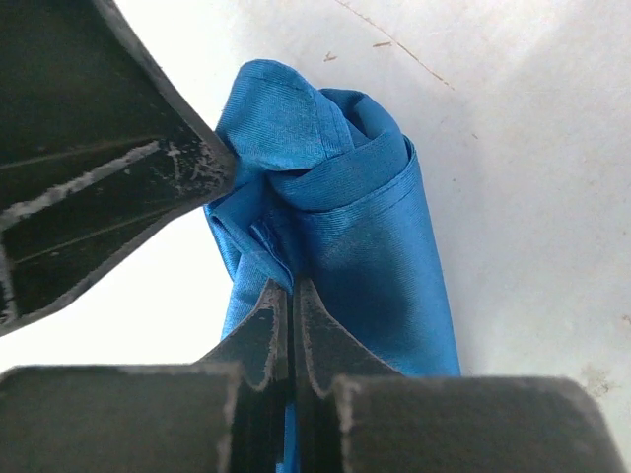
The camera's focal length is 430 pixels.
i need the depth for the surface at (x=220, y=300)
(in mm)
171 millimetres
which one closer to camera, the surface at (x=402, y=309) or the surface at (x=157, y=250)?
The surface at (x=402, y=309)
Camera distance of the surface at (x=563, y=307)? (in mm)
145 millimetres
From where this photo was taken, how far away is the surface at (x=474, y=260)? (in mm)
151 millimetres
The surface at (x=434, y=94) is how far from the camera? (in mm)
153 millimetres
How far does the surface at (x=516, y=113) lie from the point of view of this shot? (in mm)
147 millimetres
